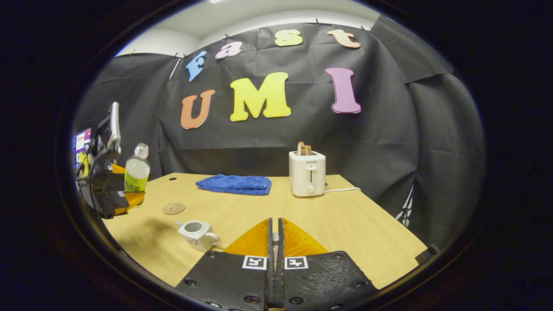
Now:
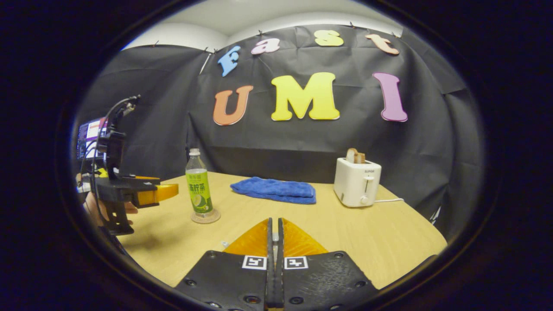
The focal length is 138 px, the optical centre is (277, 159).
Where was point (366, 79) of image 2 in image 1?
[319, 75]
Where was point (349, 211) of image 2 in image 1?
[299, 200]
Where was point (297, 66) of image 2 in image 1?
[254, 68]
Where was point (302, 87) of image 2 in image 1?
[257, 88]
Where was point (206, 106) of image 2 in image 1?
[174, 111]
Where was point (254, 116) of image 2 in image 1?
[216, 118]
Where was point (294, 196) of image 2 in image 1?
[249, 188]
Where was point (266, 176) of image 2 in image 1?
[228, 173]
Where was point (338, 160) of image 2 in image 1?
[289, 153]
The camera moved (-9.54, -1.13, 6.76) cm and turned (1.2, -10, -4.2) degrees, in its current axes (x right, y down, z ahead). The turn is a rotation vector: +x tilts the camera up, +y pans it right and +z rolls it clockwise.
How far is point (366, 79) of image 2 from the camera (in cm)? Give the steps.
Same point in image 1: (319, 75)
Lens distortion: too large to triangulate
Estimated depth ~ 49.3 cm
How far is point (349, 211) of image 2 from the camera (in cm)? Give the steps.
Same point in image 1: (299, 200)
Lens distortion: too large to triangulate
Estimated depth ~ 38.6 cm
